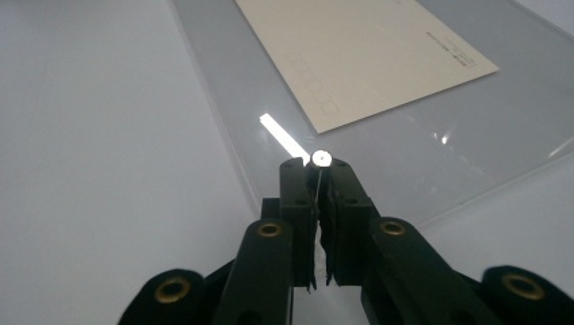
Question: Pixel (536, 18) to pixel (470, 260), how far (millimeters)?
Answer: 219

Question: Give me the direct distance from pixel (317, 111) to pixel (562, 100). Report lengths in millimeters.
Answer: 154

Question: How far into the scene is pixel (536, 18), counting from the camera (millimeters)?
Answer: 230

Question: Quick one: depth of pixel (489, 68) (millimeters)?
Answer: 199

